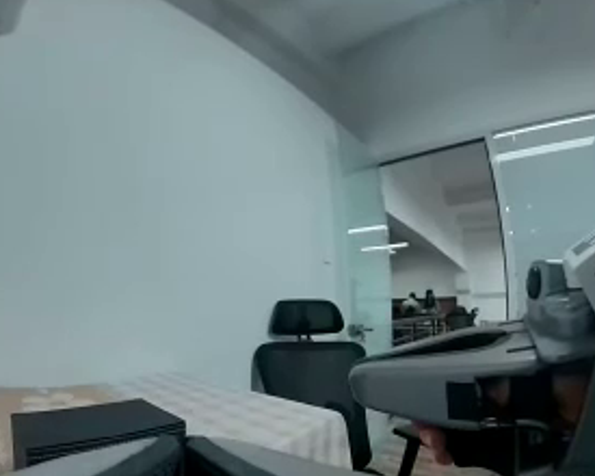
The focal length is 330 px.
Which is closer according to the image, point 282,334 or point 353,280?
point 282,334

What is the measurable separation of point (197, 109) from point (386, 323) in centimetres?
211.5

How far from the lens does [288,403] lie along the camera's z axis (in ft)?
2.59

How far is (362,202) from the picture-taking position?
2.65 metres

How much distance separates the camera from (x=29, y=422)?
254mm

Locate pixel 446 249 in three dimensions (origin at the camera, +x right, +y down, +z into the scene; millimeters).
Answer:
(2265, 144, 5125)

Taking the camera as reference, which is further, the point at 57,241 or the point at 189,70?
the point at 189,70

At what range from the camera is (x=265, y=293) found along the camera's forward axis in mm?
1523

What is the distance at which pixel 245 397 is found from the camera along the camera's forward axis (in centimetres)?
81.5

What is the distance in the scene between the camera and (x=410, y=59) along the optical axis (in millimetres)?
2859

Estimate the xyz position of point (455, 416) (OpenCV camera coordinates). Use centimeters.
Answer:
(7.9, 7.9, 14.4)

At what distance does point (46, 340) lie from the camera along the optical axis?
0.68m

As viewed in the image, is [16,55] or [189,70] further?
[189,70]

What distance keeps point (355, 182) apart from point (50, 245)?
2241 mm

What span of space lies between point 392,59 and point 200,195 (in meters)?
2.53

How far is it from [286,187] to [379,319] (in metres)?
1.34

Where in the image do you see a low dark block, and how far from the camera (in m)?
[96,431], 0.280 m

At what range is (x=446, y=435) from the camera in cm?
17.0
